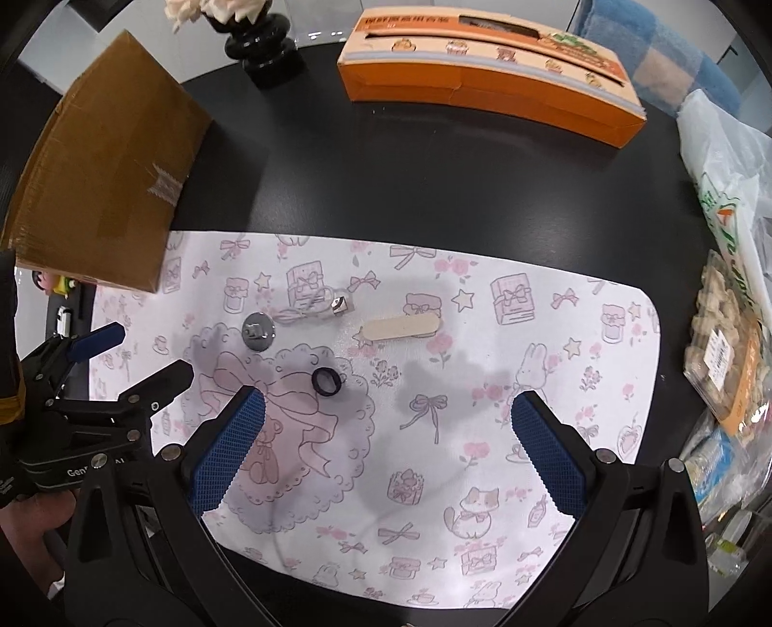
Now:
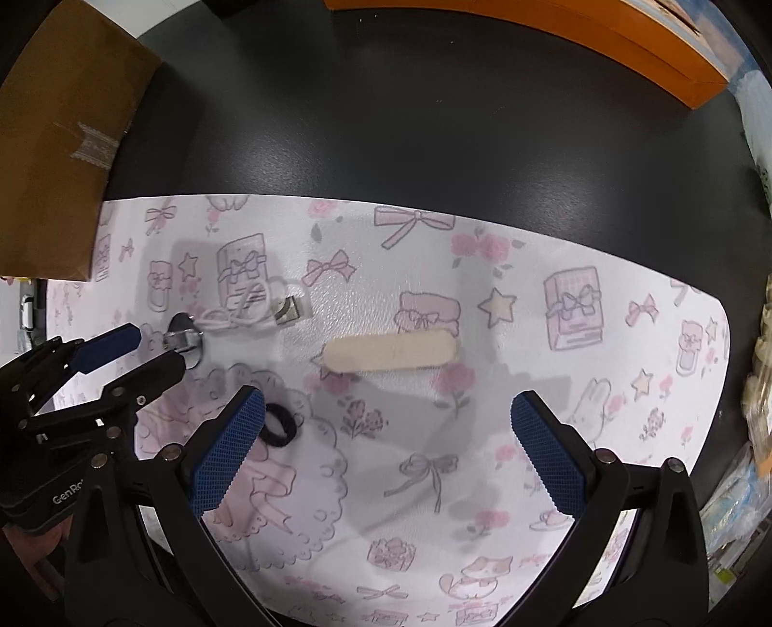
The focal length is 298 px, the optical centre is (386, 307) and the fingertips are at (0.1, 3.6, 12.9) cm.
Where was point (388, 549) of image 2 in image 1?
[403, 481]
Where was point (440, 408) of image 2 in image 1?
[433, 362]
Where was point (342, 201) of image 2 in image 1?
[370, 242]
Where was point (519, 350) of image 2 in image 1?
[478, 324]
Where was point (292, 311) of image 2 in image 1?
[343, 306]
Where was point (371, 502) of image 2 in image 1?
[391, 436]
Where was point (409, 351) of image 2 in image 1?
[412, 327]
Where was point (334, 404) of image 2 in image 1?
[367, 364]
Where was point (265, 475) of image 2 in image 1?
[313, 426]
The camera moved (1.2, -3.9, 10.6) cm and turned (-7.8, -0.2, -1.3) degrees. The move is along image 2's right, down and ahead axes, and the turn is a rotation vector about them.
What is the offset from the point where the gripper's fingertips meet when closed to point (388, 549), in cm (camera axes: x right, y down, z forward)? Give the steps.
Match in image 1: (403, 481)
Lens distortion: too large to triangulate
Depth by eye: about 15.4 cm
Right of the camera: about 0.1 cm
Down from the camera: about 16.6 cm
Offset = (right, down, depth) - fingertips = (0.1, 16.6, 15.4) - (0.1, 3.6, 12.9) = (0.0, 13.0, 2.5) cm
If I closed now, would that point be between the fingertips? no
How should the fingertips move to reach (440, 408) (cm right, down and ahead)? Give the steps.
Match in image 1: (433, 362)
Lens distortion: small
Corrected for the turn = (433, 362) rotated by (7.8, 0.2, 1.3) degrees = (433, 322)
Disparity in y = 322 - 408 = -86 px
Pixels from centre = 322 - 307 = 15 px
Depth = (focal length * move down - pixels from centre * move ahead) / disparity = (298 * (-3.9) - 15 * 10.6) / (-86) = (-1162.2 - 159) / (-86) = -1321.2 / (-86) = 15.4 cm
Right of the camera: about 2.9 cm
Down from the camera: about 5.5 cm
Offset = (right, down, depth) - fingertips = (2.9, 5.5, 15.4) - (0.1, 3.6, 12.9) = (2.8, 1.9, 2.5) cm
If I closed now, would that point be between the fingertips? no
